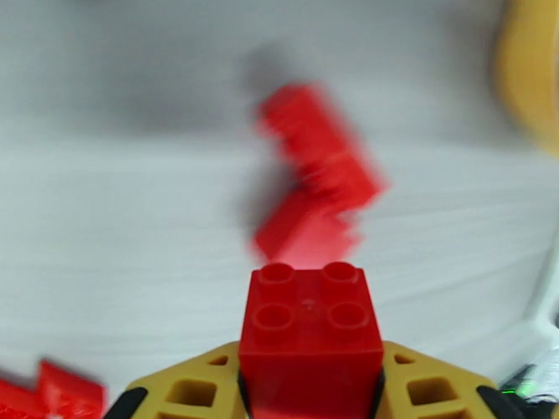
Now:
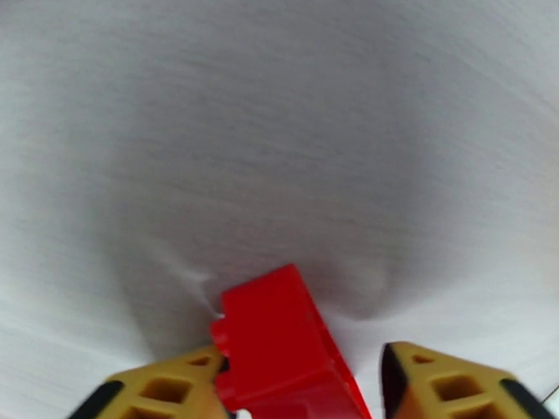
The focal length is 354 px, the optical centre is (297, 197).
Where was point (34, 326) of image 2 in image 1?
[132, 157]
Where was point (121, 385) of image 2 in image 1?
on the gripper
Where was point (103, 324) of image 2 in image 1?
[180, 138]
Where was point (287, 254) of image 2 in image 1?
[270, 76]
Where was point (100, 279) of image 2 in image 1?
[181, 104]
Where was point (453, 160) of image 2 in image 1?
[333, 27]
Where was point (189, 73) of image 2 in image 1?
[218, 5]
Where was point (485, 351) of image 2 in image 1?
[425, 167]
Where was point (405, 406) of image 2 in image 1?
on the gripper
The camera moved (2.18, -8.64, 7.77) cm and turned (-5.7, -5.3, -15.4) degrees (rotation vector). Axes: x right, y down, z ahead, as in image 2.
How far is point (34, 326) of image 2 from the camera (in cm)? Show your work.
Same point in image 1: (132, 157)
Lens distortion: too large to triangulate
Depth: about 7.1 cm
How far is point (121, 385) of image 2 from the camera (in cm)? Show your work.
Same point in image 1: it moves with the camera, so can't triangulate
Depth: about 6.0 cm
